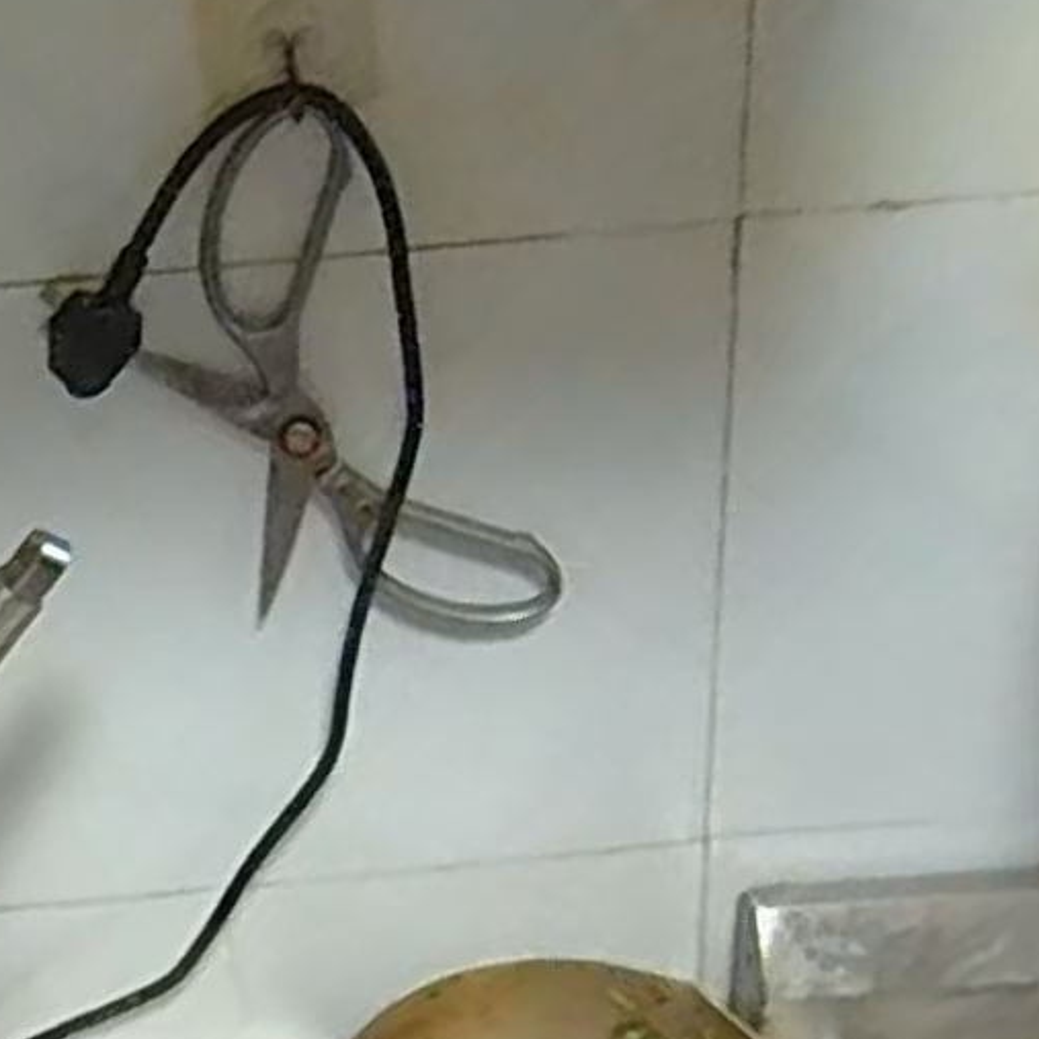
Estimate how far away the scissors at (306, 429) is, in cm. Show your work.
Edge pixels: (242, 129), (495, 639)
Real size parallel to the image plane ~ 21.5 cm
Size in the image = sqrt((495 - 242)**2 + (639 - 129)**2) = 569 px
Focal length ~ 1510 px
Depth = focal length * real size / size in the image = 1510 * 21.5 / 569 = 57.1 cm
